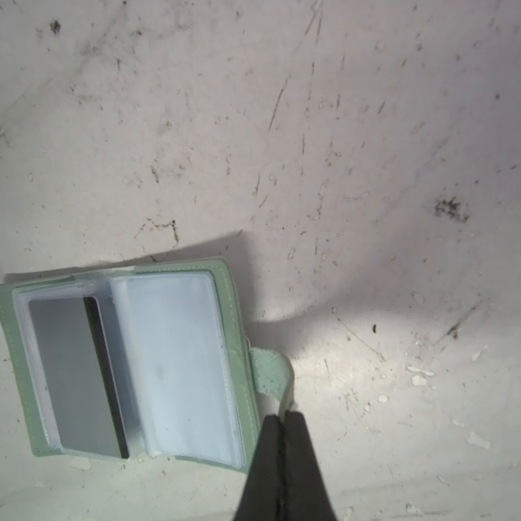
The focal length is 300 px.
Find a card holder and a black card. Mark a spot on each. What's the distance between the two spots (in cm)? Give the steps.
Card holder: pixel (178, 360), depth ≈ 15.0 cm
Black card: pixel (76, 374), depth ≈ 16.3 cm
Offset across the image ≈ 6.1 cm
Depth offset = 16.3 − 15.0 = 1.3 cm
Straight-line distance = √(offset across the image² + depth offset²) = √(6.1² + 1.3²) = 6.2 cm
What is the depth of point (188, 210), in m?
0.15
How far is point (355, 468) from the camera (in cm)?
15.0
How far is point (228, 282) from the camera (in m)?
0.14
